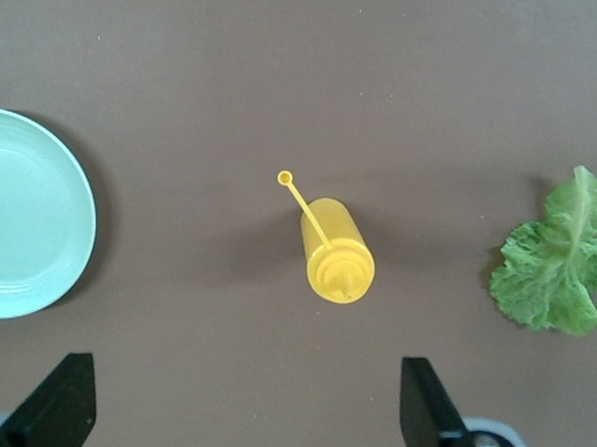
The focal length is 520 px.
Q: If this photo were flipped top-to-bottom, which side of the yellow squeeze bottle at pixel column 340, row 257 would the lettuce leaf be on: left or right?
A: right
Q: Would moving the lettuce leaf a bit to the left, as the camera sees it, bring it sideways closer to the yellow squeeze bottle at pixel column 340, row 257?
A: yes
